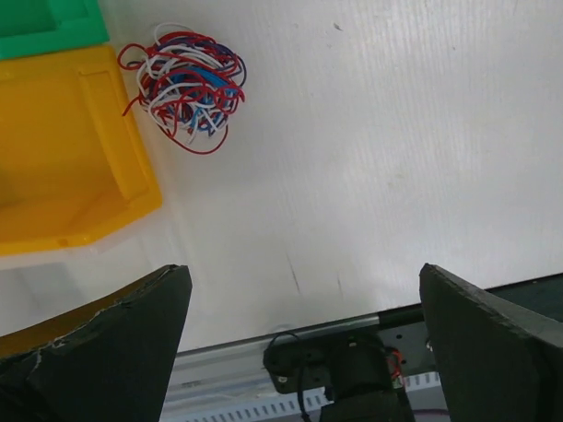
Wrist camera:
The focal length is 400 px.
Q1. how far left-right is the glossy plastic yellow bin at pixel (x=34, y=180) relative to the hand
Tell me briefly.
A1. It comes to 0.230 m to the left.

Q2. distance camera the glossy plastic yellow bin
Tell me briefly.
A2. I'd estimate 0.334 m.

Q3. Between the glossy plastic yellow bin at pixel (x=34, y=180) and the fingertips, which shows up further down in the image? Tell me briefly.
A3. The fingertips are further down in the image.

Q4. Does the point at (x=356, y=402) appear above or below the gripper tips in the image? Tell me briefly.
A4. In the image, the point at (x=356, y=402) is below the gripper tips.

